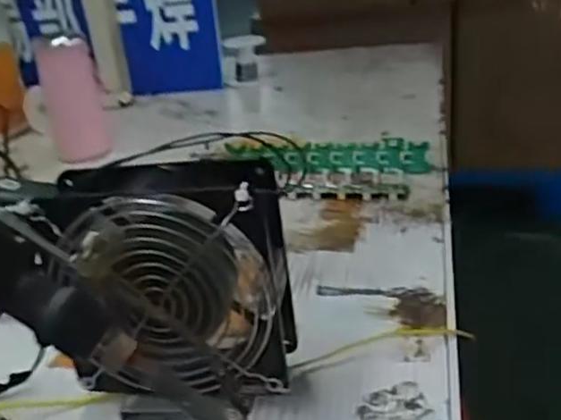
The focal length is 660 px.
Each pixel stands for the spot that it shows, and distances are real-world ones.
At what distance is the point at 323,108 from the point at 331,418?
0.531m

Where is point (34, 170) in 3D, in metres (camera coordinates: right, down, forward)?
(-0.275, -0.045, 0.725)

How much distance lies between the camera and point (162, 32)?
0.892 metres

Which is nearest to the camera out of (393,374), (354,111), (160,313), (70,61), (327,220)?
(160,313)

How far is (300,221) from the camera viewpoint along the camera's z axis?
0.540m

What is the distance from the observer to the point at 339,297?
1.442 ft

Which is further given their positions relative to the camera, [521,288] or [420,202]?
[521,288]

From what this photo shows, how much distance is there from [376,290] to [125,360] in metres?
0.247

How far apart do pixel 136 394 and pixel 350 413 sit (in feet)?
0.377

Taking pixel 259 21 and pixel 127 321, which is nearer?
pixel 127 321

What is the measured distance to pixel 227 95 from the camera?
0.892 meters

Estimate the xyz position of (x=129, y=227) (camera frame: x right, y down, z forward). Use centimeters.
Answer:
(-7.1, 0.8, 30.6)

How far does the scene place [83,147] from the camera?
791 millimetres

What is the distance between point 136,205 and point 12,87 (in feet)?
2.055

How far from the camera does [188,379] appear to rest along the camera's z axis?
0.340m

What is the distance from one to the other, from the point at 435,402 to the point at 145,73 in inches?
27.60

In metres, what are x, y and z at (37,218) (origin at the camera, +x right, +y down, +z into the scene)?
(-0.118, 0.004, 0.314)

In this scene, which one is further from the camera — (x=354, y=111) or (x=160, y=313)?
(x=354, y=111)

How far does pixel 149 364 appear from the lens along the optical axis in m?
0.222

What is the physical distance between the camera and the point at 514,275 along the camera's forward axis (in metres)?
1.725

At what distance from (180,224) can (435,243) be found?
0.242 m

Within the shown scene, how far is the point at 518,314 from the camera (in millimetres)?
1709

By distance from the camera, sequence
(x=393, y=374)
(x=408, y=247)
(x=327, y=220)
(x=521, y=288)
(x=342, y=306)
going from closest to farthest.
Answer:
(x=393, y=374) < (x=342, y=306) < (x=408, y=247) < (x=327, y=220) < (x=521, y=288)
